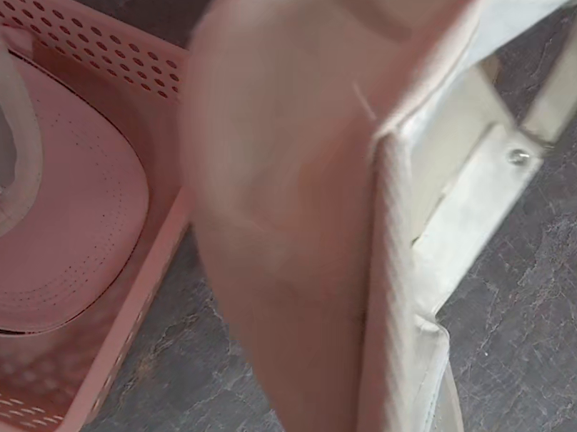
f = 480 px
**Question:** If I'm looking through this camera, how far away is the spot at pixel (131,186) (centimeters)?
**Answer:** About 39.2 centimeters

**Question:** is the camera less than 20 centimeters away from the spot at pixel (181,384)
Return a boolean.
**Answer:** False

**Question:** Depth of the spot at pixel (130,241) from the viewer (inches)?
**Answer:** About 15.7 inches

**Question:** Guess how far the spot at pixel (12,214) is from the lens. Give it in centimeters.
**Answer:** About 38.7 centimeters

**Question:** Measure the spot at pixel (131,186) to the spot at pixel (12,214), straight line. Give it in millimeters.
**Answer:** About 84 millimeters

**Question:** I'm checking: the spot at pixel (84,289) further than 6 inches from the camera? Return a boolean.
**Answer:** True

